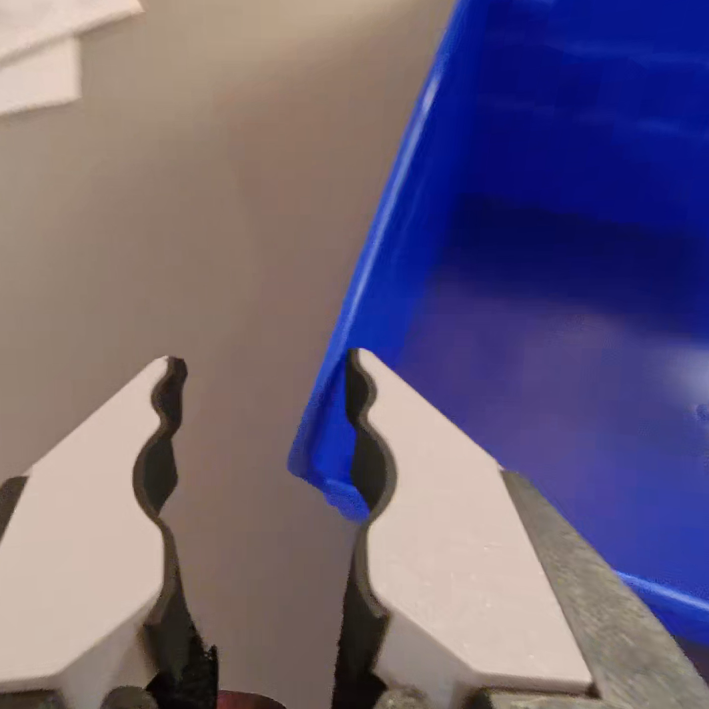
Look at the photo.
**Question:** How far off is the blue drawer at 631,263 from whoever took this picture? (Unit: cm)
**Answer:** 29.3 cm.

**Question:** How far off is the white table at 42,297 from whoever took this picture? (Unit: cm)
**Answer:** 28.0 cm.

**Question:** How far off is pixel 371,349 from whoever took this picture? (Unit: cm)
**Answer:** 19.8 cm.

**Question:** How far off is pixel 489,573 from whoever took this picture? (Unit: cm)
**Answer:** 7.6 cm.

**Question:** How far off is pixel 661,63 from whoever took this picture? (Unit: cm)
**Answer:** 24.3 cm.

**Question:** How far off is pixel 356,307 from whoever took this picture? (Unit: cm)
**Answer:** 16.3 cm.

